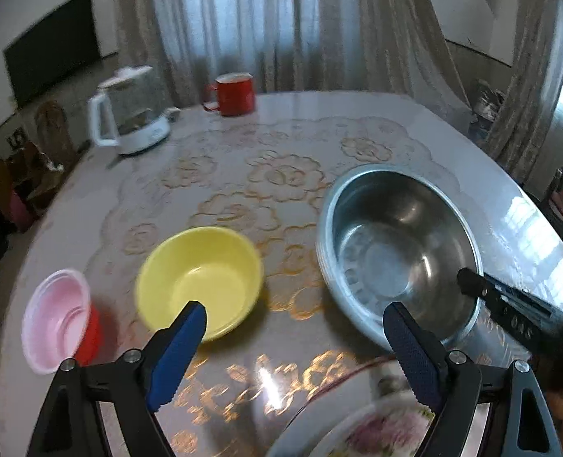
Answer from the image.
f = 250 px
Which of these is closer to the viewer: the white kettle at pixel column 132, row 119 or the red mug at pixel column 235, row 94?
the white kettle
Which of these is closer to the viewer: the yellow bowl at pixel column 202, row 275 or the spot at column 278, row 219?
the yellow bowl at pixel column 202, row 275
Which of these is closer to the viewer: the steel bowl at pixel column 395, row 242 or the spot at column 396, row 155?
the steel bowl at pixel column 395, row 242
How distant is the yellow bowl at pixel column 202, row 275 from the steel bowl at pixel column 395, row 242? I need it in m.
about 0.212 m
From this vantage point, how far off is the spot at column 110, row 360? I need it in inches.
about 7.3 in
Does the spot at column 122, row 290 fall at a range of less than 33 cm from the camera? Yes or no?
yes
